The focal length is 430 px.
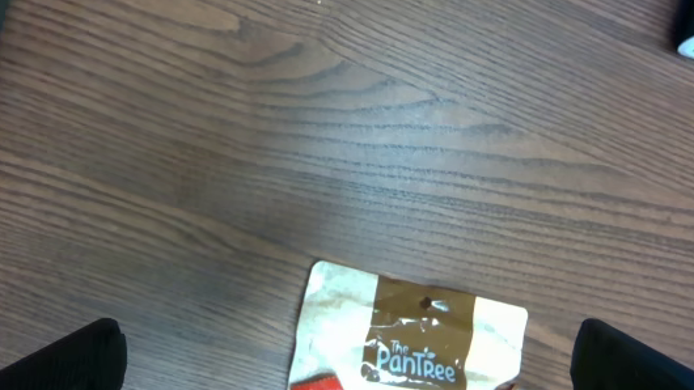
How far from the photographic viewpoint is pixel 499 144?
284 mm

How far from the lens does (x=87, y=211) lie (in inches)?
10.04

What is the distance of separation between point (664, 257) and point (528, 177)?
0.406 ft

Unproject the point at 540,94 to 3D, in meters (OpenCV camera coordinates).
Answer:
(0.129, -0.067, 0.284)

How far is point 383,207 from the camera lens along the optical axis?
0.278 metres

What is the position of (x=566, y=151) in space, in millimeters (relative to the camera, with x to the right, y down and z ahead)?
(150, -30, 290)

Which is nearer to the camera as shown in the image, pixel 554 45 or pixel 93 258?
pixel 93 258

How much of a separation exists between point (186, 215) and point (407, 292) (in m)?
0.150

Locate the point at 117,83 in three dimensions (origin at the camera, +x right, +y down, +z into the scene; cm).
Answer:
(-13.7, -6.7, 25.0)

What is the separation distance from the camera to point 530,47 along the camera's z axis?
11.02 inches

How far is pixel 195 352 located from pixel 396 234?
0.150 m

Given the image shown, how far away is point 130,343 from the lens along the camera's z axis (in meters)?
0.266

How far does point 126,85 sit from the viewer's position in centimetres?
25.1

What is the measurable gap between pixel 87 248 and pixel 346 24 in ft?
0.691

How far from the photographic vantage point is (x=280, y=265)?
27.3 centimetres

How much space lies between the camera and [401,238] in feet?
0.925

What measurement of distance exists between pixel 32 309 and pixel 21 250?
0.122ft

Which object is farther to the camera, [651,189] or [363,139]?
[651,189]

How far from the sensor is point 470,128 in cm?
28.0

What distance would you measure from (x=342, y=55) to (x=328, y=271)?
137mm

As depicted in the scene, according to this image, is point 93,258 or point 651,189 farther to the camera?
point 651,189
